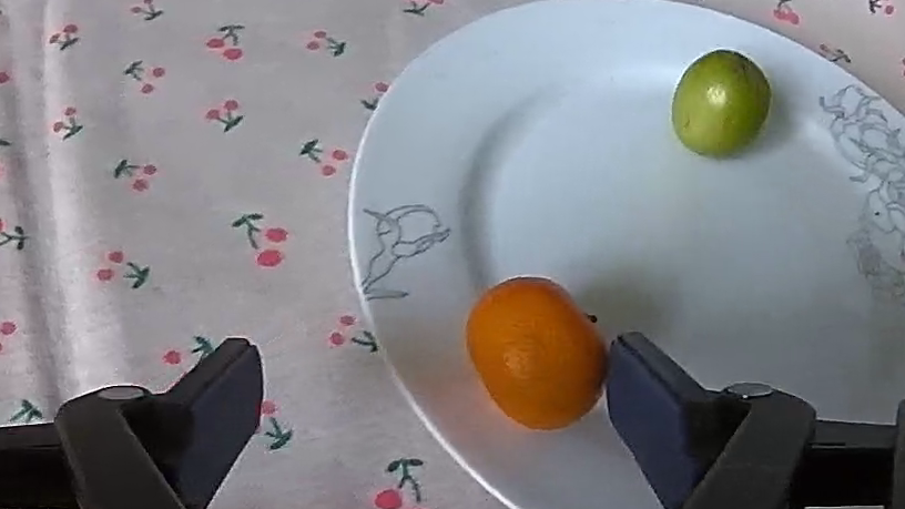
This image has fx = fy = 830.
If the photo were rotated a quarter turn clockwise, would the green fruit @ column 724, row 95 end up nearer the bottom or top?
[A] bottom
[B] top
A
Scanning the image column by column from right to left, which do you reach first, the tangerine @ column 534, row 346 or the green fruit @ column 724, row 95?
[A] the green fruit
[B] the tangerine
A
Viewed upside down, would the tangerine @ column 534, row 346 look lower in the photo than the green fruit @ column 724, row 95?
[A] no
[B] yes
A
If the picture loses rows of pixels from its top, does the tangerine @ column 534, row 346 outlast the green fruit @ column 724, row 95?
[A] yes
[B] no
A
